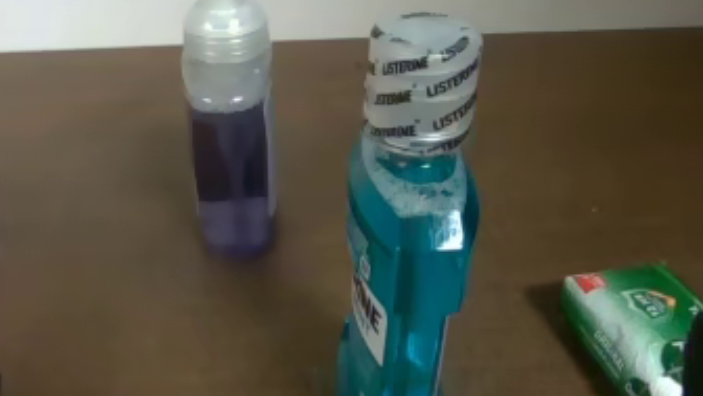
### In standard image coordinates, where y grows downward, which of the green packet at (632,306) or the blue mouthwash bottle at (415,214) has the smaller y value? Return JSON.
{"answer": "the blue mouthwash bottle"}

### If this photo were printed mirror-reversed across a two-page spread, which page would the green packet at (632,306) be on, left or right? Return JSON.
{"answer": "left"}

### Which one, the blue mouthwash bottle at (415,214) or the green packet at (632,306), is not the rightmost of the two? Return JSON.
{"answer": "the blue mouthwash bottle"}

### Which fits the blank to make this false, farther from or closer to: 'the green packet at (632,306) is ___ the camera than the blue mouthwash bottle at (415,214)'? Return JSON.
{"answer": "closer to"}

